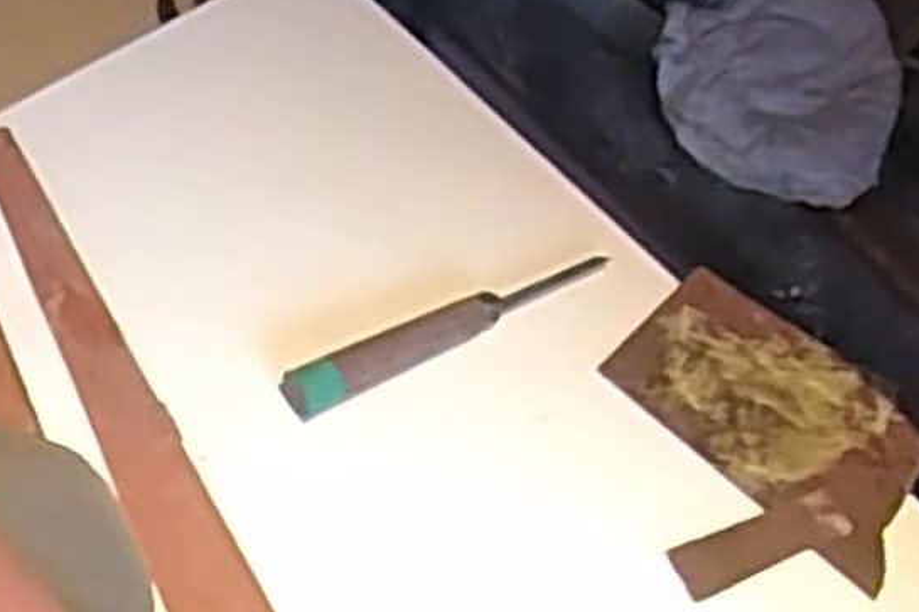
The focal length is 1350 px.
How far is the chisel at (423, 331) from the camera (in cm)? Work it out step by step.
Endpoints: (289, 408), (598, 256)
Physical size ~ 18.1 cm
Size in the image = sqrt((598 - 289)**2 + (408 - 256)**2) = 344 px
Distance from the camera = focal length * physical size / size in the image = 1350 * 18.1 / 344 = 71.0 cm
